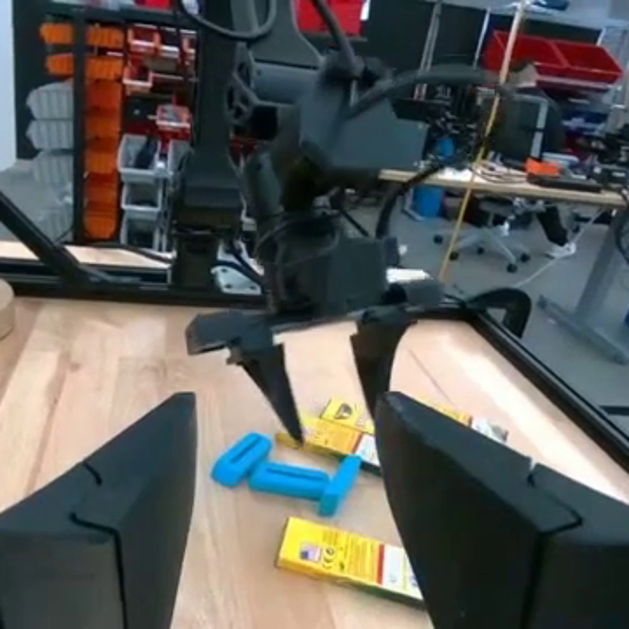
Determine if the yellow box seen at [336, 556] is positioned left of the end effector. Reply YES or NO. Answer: NO
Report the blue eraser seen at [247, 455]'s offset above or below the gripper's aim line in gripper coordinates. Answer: It's 7.6 in down in the gripper's frame.
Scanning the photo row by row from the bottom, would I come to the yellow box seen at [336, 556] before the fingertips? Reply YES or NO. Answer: YES.
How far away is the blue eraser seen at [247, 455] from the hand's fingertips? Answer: Approximately 13.1 in.
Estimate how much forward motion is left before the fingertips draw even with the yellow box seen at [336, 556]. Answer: That'd be 7.2 in.
